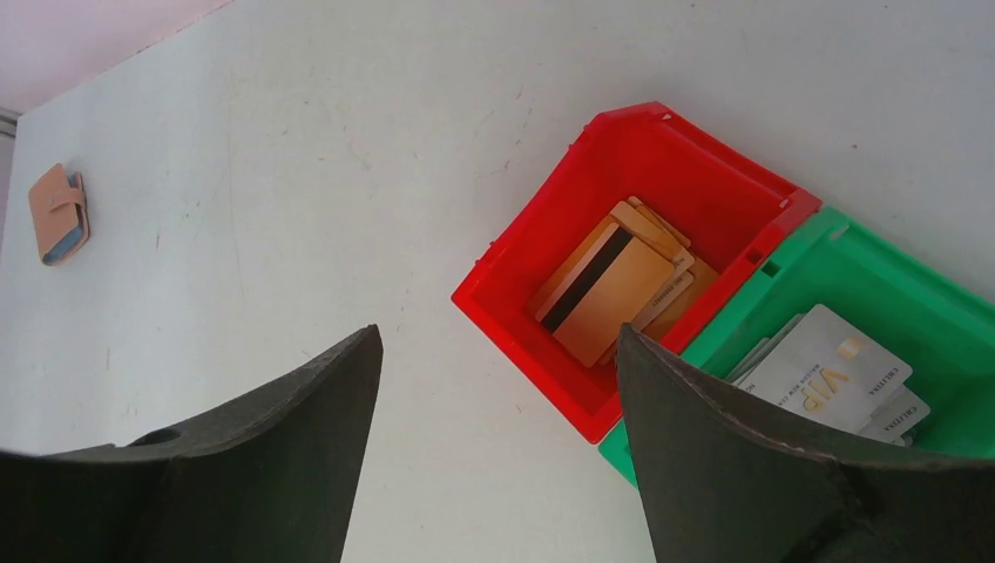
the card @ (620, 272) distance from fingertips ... 20.2 centimeters
